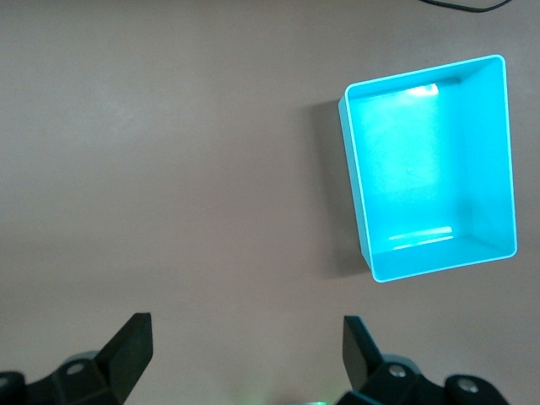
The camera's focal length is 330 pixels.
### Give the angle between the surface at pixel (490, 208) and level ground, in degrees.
85 deg

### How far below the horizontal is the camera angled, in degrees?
80 deg

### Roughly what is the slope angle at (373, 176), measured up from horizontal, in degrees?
1 deg

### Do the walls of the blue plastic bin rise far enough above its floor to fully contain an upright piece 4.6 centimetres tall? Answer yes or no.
Yes

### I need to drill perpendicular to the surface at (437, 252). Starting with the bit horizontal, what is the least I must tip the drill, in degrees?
3 deg

